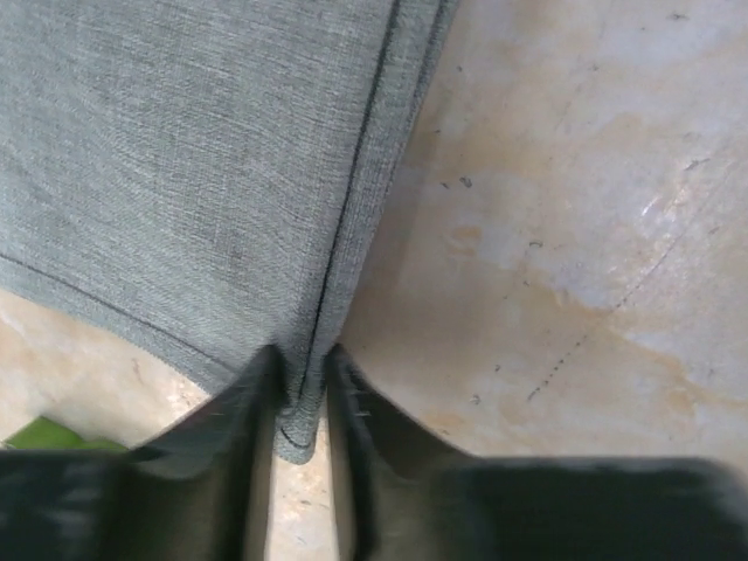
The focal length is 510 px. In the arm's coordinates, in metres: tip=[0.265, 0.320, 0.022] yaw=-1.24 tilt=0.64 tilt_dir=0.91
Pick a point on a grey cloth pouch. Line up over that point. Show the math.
Grey cloth pouch: pixel (127, 151)
Spot straight below the gripper: (302, 353)
Error right in the picture ~ -0.055 m
Error up in the picture ~ 0.057 m
Picture right, in the arm's axes = (cos(yaw), sin(yaw)) = (cos(-1.24), sin(-1.24)) = (0.325, -0.946)
Picture up, in the arm's axes = (-sin(yaw), cos(yaw)) = (0.946, 0.325)
Move = error right * picture right + error up * picture up = -0.055 * (0.325, -0.946) + 0.057 * (0.946, 0.325) = (0.036, 0.071) m
New position = tip + move = (0.265, 0.320) + (0.036, 0.071) = (0.301, 0.391) m
Length of the move = sqrt(0.036**2 + 0.071**2) = 0.080 m
Lined up already (within 0.02 m)? 0.080 >= 0.02, so no
